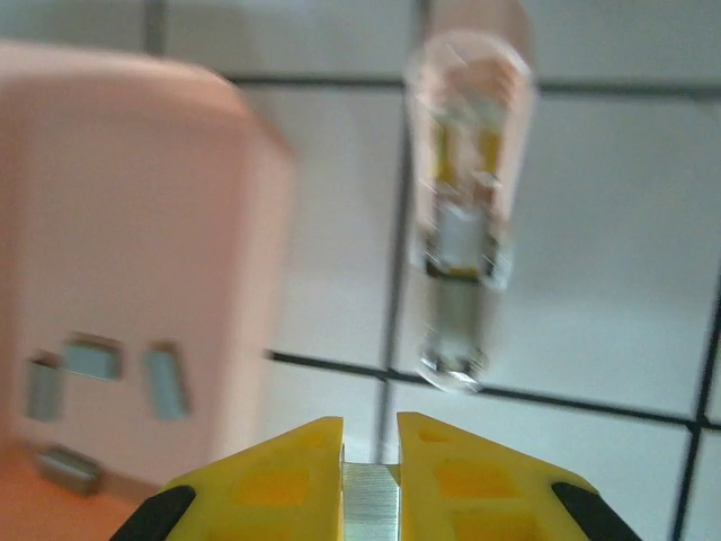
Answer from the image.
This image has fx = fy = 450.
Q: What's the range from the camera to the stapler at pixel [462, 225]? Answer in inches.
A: Looks like 5.0 in.
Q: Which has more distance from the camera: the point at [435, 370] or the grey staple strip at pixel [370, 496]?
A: The point at [435, 370] is further.
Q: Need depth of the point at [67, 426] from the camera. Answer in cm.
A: Its depth is about 19.3 cm.
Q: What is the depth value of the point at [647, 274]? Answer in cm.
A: Roughly 13.8 cm from the viewpoint.
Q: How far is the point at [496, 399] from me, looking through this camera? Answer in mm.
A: It's roughly 153 mm from the lens.
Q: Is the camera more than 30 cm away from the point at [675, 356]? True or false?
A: False
